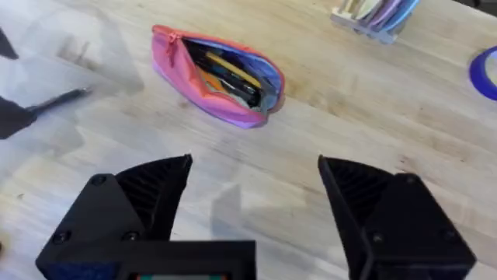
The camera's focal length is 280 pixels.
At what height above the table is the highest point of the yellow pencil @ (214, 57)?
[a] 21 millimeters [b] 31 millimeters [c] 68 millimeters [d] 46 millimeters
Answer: d
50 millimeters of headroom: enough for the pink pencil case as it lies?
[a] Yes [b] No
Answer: b
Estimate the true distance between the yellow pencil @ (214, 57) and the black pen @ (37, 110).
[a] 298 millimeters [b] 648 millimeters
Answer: a
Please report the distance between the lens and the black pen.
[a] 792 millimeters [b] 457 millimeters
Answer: b
